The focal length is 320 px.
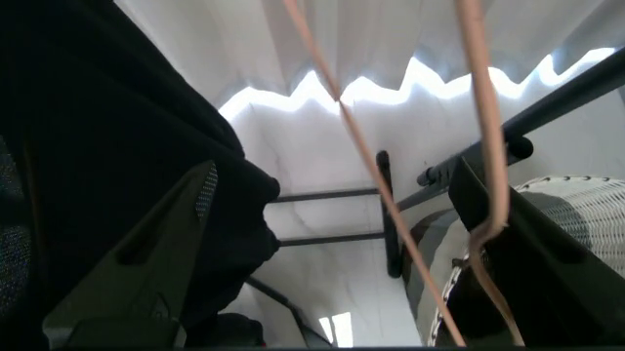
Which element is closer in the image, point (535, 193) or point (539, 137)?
point (535, 193)

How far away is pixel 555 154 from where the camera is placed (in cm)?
105.1

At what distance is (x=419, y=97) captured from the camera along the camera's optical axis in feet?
3.671

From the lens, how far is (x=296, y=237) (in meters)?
1.047

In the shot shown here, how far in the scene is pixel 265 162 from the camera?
107.8 cm

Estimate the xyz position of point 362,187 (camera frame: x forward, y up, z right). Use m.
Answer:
(1.074, -0.040, 0.179)

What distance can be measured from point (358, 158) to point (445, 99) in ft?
1.253

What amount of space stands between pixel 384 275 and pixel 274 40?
0.790 metres

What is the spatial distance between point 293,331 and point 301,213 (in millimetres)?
367

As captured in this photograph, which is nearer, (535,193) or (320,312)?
(535,193)

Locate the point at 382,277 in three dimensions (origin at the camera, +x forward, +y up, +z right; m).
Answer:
(1.003, -0.325, 0.230)

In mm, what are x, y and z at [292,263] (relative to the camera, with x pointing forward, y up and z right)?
(1026, -287, -58)

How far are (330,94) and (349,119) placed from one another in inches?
4.52

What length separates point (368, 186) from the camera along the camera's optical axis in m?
1.073

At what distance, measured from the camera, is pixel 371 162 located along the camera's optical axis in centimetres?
107.6

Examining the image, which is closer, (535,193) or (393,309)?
(535,193)

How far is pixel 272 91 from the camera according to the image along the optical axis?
3.594 ft

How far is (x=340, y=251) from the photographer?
1026 millimetres

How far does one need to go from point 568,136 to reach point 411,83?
56.3cm

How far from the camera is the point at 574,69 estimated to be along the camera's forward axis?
111.8cm

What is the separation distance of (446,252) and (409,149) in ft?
1.655
